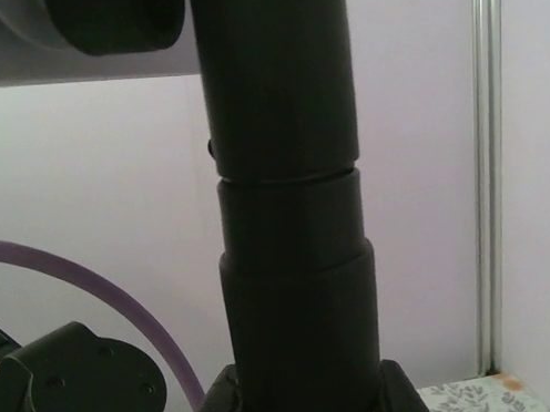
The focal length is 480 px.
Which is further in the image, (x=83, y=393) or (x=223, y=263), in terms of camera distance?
(x=83, y=393)

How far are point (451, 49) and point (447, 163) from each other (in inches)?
6.68

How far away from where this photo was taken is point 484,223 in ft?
2.425

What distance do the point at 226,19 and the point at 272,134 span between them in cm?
1.7

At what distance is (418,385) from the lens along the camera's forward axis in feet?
2.616

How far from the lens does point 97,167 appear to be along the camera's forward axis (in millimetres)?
688

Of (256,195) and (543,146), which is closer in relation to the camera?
(256,195)

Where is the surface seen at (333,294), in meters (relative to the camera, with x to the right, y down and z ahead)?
(0.009, 0.013, 0.072)

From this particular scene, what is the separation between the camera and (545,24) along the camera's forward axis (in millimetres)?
574

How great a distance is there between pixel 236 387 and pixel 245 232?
2.8 cm

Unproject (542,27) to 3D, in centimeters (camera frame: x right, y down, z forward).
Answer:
(33.6, -22.5, 58.0)

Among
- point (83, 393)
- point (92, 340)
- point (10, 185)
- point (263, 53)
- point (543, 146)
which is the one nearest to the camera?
point (263, 53)

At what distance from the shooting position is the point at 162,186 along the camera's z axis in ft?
2.293

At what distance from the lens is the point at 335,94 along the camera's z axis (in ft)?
0.226

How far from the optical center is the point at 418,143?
2.360ft

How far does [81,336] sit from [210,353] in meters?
0.553

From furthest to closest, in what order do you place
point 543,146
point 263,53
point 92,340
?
point 543,146 > point 92,340 > point 263,53

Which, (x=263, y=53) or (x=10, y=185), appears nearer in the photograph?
(x=263, y=53)

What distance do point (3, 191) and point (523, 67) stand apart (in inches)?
28.83

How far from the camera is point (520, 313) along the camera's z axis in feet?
2.293

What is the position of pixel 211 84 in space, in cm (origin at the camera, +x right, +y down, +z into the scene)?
(-0.9, -1.8, 7.1)

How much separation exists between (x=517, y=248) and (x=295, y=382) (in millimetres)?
713

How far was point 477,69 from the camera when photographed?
70.2cm
